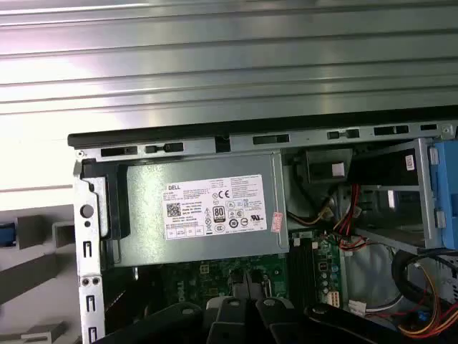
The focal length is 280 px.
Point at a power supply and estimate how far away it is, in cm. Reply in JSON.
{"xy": [208, 208], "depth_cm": 21.6}
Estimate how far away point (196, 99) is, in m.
0.38
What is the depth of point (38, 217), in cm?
35.7
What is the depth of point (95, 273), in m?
0.20
